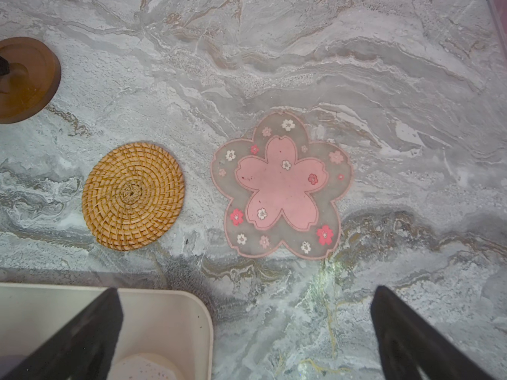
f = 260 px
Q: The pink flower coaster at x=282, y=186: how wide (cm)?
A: About 14.5 centimetres across.
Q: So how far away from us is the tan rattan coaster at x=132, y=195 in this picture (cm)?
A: Depth: 27.3 centimetres.
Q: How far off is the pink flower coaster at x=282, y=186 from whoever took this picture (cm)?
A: I'd estimate 27.8 centimetres.
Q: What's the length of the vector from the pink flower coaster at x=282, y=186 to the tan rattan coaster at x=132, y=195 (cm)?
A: I'd say 16.0 centimetres.
